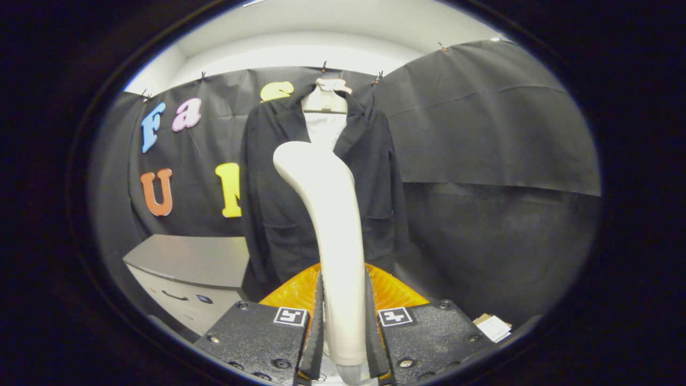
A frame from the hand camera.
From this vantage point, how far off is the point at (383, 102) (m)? 0.628 meters
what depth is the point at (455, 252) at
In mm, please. 429 millimeters
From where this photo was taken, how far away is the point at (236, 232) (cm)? 61.7 centimeters
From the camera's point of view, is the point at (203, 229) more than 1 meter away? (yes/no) No
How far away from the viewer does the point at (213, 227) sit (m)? 0.579 meters
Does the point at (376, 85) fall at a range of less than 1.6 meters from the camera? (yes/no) Yes
